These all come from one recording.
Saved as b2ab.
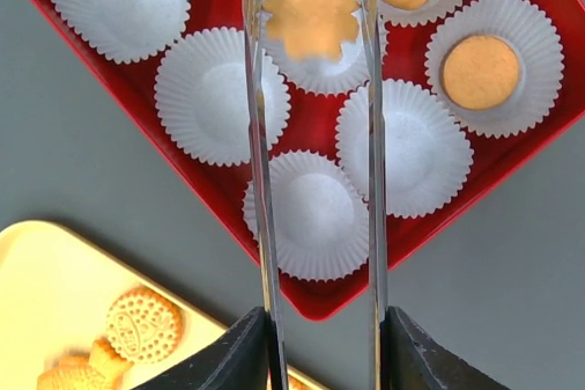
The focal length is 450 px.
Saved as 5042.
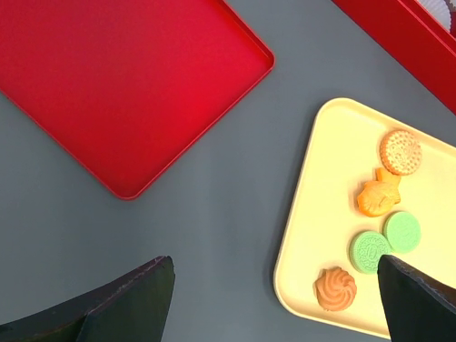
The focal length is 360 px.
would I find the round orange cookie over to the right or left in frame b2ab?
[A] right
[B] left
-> A
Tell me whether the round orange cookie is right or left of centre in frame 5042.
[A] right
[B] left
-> A
